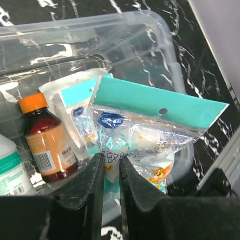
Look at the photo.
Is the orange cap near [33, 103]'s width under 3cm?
Yes.

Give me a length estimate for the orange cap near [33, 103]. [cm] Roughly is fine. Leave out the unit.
3

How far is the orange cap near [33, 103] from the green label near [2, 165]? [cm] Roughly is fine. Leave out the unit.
7

